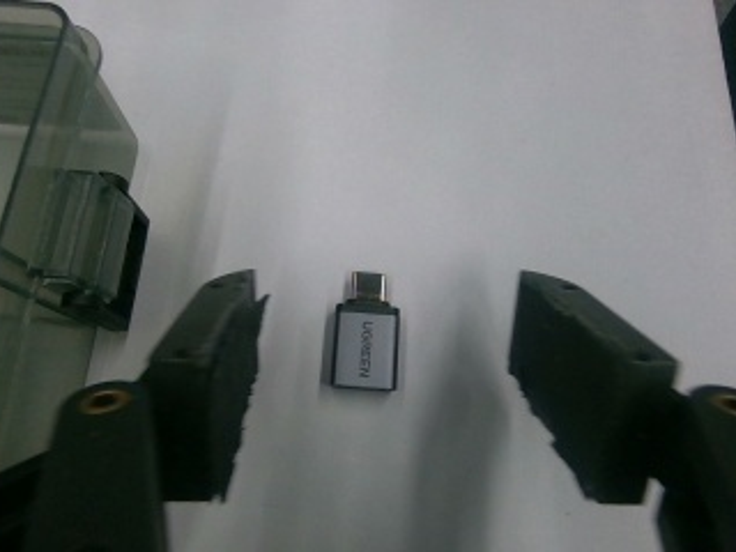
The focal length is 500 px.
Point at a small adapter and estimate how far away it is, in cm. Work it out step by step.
Location: (369, 318)
Endpoints: (363, 387), (369, 274)
Size in the image = sqrt((369 - 363)^2 + (387 - 274)^2) = 113 px
Actual size: about 2.5 cm
Depth = focal length * actual size / size in the image = 500 * 2.5 / 113 = 11.1 cm
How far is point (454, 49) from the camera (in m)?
0.14
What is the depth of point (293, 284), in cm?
11.7
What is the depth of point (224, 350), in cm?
6.9
